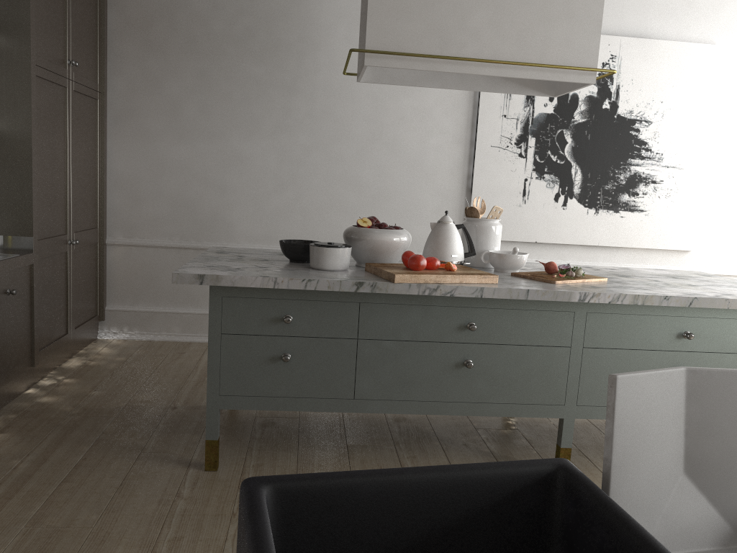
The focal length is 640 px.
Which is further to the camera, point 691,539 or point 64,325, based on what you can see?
point 64,325

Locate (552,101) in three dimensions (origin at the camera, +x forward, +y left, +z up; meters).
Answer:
(4.01, -1.16, 1.10)

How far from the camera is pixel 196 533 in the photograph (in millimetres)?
1874

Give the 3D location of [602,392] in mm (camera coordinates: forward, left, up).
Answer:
(2363, -867, -428)

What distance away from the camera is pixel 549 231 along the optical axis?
4.13 m

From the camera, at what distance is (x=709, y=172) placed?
13.8ft

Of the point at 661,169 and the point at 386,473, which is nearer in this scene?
the point at 386,473

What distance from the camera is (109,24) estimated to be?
3.76 m

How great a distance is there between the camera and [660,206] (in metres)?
4.17

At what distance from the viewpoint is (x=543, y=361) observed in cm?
232

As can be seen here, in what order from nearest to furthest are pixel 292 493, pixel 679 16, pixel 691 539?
pixel 292 493 < pixel 691 539 < pixel 679 16

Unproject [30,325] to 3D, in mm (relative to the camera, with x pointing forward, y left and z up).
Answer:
(2926, 1549, -226)

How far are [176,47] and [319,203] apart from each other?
4.09 feet

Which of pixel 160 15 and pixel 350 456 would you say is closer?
pixel 350 456

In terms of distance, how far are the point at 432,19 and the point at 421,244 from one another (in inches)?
74.3

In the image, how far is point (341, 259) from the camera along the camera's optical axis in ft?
7.66

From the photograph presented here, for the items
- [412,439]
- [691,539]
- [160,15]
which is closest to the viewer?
[691,539]

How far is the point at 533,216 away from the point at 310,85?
1.63 metres

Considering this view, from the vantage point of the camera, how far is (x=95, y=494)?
2.06 metres

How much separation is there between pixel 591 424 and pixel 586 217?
162 cm

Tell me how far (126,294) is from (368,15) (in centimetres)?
248

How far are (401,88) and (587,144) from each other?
1238 millimetres

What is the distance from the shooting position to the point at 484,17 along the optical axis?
2.40 metres
